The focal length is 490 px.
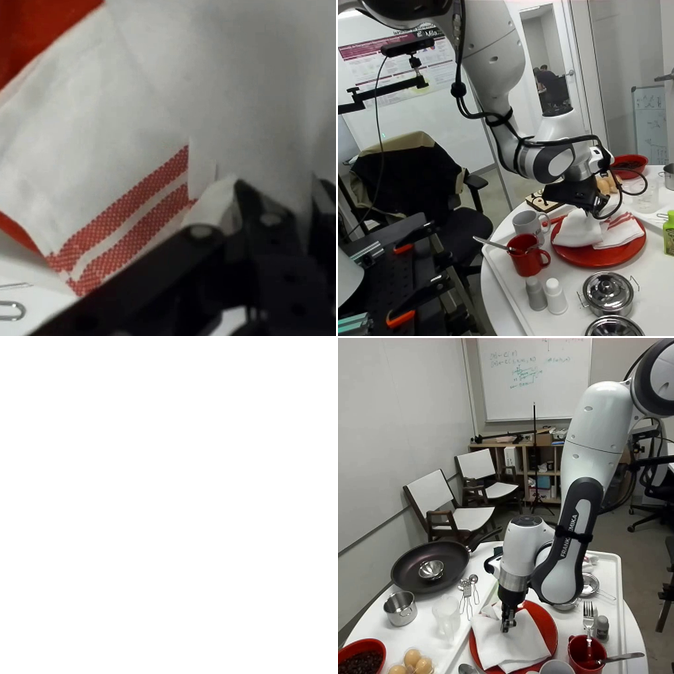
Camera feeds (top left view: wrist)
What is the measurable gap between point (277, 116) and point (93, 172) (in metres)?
0.08

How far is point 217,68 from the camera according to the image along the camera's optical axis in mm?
164

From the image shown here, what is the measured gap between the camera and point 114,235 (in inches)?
8.01

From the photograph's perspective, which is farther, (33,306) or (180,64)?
(33,306)

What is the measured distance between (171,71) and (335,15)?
5.9cm

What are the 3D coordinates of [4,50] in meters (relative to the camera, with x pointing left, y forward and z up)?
(0.062, 0.185, 0.045)

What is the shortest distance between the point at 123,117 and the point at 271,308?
119 mm

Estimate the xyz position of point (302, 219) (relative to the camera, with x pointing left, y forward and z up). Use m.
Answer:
(-0.041, 0.148, -0.016)

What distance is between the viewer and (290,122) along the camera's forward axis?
15.7 cm

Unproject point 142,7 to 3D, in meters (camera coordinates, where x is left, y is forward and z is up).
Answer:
(0.009, 0.168, 0.056)

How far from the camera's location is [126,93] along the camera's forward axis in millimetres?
191

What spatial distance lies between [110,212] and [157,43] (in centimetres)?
7.3

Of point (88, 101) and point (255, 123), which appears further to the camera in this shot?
point (88, 101)

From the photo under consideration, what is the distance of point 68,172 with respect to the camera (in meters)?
0.20

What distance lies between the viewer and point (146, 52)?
173 mm

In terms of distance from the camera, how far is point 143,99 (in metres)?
0.19

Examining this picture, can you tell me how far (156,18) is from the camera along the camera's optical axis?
168 millimetres

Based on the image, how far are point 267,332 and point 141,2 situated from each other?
12.1 centimetres

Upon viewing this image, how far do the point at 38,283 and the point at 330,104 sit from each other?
169 millimetres

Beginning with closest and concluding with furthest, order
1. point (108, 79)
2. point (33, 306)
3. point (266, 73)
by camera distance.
1. point (266, 73)
2. point (108, 79)
3. point (33, 306)

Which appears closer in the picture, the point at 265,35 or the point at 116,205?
the point at 265,35

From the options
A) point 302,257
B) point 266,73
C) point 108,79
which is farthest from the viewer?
point 108,79

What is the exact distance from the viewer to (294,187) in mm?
153
